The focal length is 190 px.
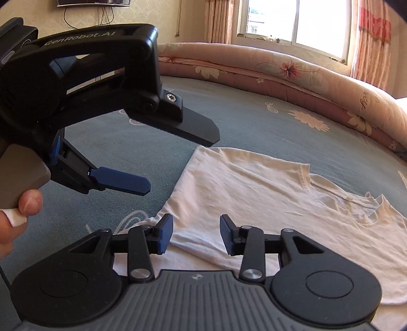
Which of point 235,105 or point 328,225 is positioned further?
point 235,105

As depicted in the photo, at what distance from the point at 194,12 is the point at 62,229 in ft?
9.12

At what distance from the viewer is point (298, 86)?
2.050ft

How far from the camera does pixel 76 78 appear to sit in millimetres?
61

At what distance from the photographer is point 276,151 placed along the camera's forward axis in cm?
32.4

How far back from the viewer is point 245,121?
1.393ft

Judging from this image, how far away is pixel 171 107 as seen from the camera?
0.287 feet

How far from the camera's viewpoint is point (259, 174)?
0.26 meters

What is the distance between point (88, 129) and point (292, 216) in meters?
0.41

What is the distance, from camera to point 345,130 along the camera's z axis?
514 millimetres

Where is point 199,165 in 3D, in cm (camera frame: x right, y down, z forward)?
(0.3, -1.3, 25.8)

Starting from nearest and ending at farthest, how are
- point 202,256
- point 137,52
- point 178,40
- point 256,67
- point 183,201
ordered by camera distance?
1. point 137,52
2. point 202,256
3. point 183,201
4. point 256,67
5. point 178,40

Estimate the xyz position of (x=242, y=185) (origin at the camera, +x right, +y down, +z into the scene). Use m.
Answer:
(0.059, 0.014, 0.239)

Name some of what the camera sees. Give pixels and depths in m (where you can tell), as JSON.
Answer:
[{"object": "rolled pink floral quilt", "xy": [292, 74], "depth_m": 0.600}, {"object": "ribbed collar", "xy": [338, 194], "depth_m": 0.237}, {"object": "sunlit window", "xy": [294, 22]}, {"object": "white T-shirt", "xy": [267, 203], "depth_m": 0.217}]

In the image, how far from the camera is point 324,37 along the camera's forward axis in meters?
1.40

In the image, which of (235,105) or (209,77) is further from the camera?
(209,77)

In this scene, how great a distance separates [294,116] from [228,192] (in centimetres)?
43.2

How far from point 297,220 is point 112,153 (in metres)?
0.28
